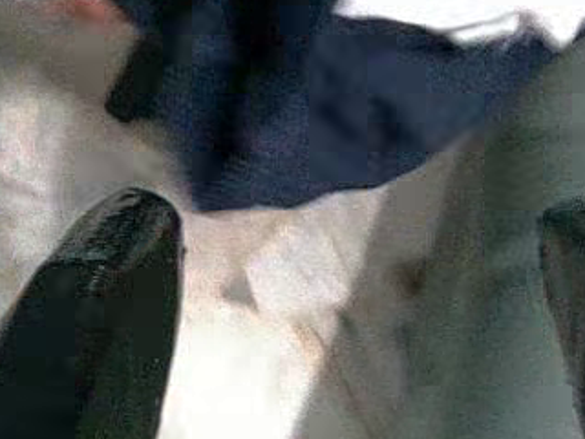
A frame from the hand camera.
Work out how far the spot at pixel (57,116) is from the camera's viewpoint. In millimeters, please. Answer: 988 mm.
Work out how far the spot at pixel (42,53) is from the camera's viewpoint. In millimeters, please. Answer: 1031 mm.
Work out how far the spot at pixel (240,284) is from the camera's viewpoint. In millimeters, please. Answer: 972 mm.
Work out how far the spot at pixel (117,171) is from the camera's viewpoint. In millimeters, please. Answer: 984 mm.
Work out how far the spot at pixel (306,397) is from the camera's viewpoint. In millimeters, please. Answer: 932 mm.
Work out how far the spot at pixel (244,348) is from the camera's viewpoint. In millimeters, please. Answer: 931 mm.
